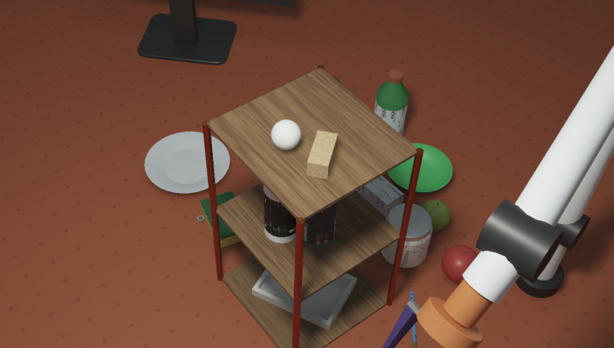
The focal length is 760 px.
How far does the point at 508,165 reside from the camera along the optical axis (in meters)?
1.635

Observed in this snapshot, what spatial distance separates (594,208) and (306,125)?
746 mm

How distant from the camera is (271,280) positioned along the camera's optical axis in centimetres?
140.7

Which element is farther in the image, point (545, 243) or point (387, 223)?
point (387, 223)

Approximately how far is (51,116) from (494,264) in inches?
46.33

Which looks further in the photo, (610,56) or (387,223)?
(387,223)

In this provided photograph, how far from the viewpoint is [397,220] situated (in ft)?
4.599

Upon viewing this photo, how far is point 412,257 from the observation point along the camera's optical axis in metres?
1.415

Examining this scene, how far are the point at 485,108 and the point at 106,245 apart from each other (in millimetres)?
894

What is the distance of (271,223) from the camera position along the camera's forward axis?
3.921 feet

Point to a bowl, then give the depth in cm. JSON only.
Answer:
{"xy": [429, 172], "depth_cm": 160.9}

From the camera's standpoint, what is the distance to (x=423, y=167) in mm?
1619

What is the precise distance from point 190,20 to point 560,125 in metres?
0.888

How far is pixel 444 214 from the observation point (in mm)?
1473

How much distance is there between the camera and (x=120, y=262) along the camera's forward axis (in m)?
1.436

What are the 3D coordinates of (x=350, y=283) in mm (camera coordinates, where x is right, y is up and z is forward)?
(79, -200, 1392)

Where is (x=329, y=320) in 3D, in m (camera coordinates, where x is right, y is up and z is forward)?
(0.039, -0.257, 1.338)

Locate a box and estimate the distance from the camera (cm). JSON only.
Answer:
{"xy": [322, 154], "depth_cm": 104.7}

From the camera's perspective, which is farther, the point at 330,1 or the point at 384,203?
the point at 330,1
